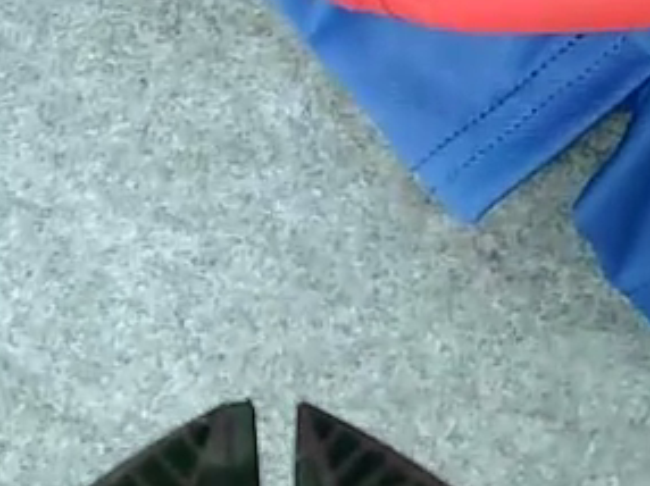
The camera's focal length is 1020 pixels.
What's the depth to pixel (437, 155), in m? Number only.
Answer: 0.232
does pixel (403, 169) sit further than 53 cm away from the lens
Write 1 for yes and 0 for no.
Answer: 0
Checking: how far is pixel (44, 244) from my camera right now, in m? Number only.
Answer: 0.276
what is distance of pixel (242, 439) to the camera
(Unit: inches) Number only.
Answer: 4.9
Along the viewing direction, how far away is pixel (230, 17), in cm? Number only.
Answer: 26.5
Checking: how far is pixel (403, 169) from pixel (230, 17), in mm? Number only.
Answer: 60
